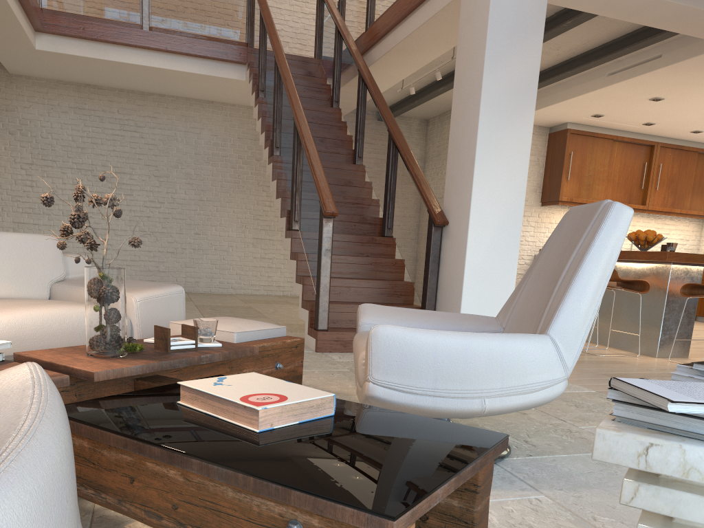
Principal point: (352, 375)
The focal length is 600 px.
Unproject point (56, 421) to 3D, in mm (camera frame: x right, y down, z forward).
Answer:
(-396, 61, 803)

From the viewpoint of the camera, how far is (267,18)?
21.4 feet

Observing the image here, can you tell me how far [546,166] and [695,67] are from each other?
3.12 metres

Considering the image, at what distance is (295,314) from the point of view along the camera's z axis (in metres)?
7.15

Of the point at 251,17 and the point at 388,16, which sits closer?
the point at 388,16

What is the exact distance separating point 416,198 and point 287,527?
4409 millimetres

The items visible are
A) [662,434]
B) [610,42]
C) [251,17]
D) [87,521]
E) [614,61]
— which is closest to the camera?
[662,434]

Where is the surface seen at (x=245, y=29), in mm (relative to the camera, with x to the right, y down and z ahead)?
(-1360, -4409, 7627)

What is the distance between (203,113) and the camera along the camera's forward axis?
8982 millimetres

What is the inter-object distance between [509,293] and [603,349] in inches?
66.9

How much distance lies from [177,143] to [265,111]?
287cm

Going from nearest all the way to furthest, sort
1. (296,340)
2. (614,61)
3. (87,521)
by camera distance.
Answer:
1. (87,521)
2. (296,340)
3. (614,61)

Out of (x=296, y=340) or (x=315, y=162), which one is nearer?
(x=296, y=340)

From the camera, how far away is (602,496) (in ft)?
6.64

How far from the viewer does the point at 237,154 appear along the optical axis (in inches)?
364

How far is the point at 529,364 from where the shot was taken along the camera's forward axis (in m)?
2.03

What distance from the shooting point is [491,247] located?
4.44 m

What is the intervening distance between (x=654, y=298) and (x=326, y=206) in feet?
10.2

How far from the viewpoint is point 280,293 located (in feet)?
32.5

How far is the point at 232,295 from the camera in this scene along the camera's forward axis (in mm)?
9395

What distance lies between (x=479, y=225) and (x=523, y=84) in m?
1.02

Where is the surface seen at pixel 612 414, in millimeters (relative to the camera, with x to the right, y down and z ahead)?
(436, 66, 1002)
